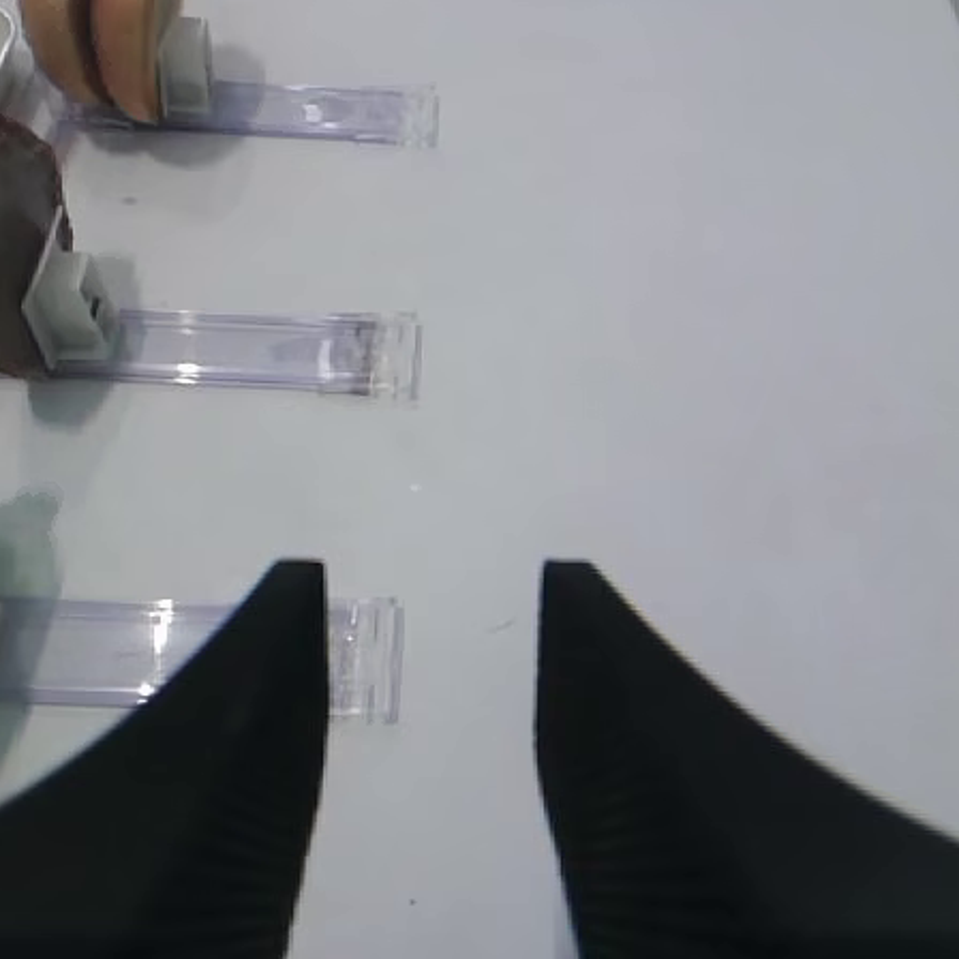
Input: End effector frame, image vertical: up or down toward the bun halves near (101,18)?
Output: Up
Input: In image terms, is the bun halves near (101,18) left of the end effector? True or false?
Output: True
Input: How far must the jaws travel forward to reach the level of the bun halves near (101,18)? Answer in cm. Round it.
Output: Around 35 cm
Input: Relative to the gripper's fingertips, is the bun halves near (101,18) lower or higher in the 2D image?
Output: Higher
